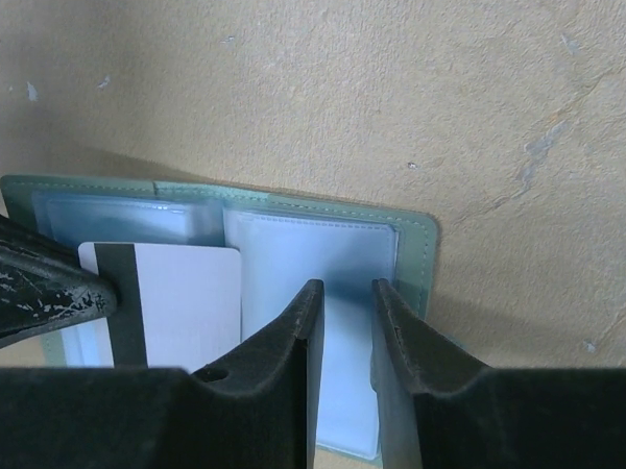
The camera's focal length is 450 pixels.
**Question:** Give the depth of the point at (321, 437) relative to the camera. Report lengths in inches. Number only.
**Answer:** 7.0

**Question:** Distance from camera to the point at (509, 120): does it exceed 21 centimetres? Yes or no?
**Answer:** No

